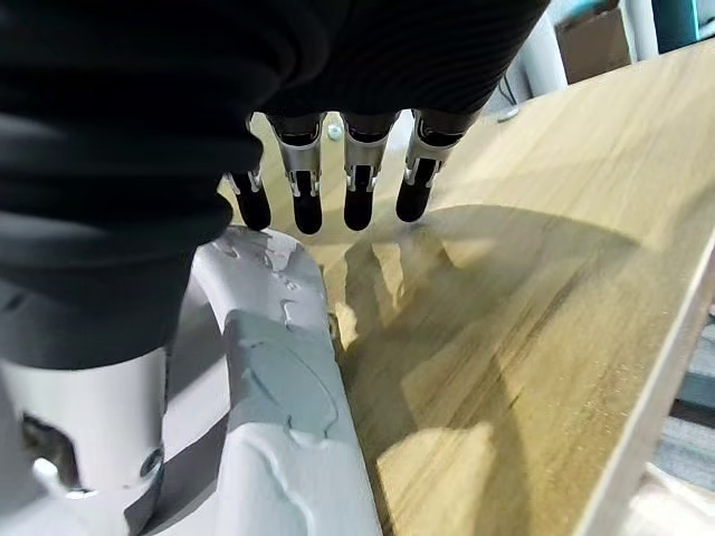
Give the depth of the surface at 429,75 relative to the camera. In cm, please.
7.0 centimetres
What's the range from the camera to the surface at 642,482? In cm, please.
7.4 centimetres
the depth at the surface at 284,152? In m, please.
0.133 metres
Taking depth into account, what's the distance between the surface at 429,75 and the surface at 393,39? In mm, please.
13 millimetres
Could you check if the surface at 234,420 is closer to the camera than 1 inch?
No
